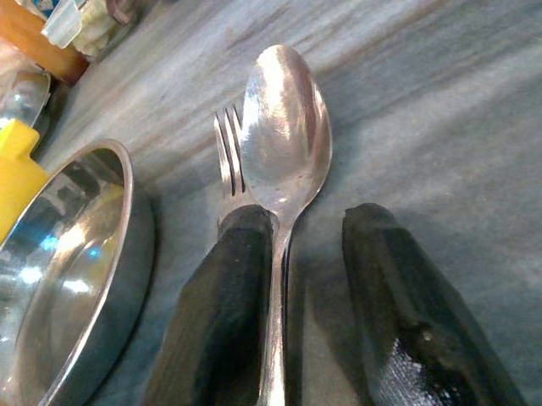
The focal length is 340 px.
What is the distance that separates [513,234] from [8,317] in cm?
26.0

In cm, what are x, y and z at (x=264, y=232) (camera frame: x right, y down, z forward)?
(-0.2, 0.8, 8.3)

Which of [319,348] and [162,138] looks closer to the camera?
[319,348]

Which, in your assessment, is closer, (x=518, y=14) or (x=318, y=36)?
(x=518, y=14)

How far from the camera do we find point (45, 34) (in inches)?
16.90

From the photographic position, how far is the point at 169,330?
5.9 cm

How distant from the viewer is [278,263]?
10.5 cm

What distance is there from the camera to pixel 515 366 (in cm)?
6.9

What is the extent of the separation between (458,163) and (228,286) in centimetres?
7.4

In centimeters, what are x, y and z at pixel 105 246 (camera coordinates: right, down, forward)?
(-9.5, 2.7, 19.5)

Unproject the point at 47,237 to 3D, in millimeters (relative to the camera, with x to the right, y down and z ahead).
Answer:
(-145, 24, 221)

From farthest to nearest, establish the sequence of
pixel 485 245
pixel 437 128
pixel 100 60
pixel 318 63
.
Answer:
pixel 100 60 > pixel 318 63 > pixel 437 128 > pixel 485 245

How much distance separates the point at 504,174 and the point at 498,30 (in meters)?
0.053

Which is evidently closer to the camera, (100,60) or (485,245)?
(485,245)

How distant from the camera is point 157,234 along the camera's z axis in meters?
0.175

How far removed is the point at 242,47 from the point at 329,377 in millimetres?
200

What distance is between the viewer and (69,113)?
458 millimetres

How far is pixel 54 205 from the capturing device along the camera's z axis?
0.707ft

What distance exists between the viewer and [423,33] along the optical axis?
12.6 centimetres

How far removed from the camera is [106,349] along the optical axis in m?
0.128

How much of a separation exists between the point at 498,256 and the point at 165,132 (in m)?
0.204

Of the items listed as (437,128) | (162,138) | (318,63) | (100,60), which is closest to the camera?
(437,128)

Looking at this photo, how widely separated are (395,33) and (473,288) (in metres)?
0.103
